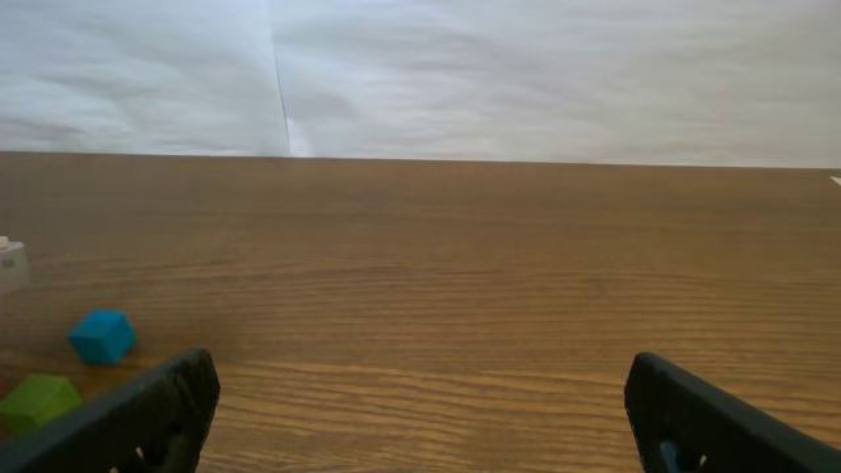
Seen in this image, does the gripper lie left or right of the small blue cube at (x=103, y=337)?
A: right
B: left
A: right
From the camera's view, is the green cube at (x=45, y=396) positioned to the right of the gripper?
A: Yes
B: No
B: No
